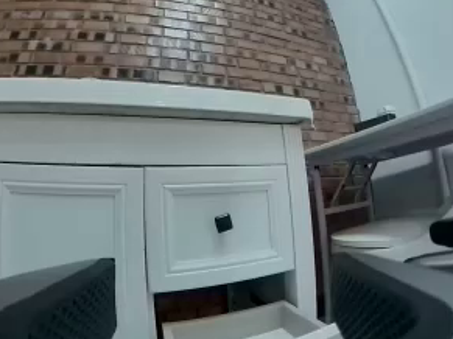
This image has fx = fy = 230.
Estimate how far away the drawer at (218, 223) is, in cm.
43.0
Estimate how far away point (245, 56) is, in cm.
110.2
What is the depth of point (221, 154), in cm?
45.3
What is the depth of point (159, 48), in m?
0.989
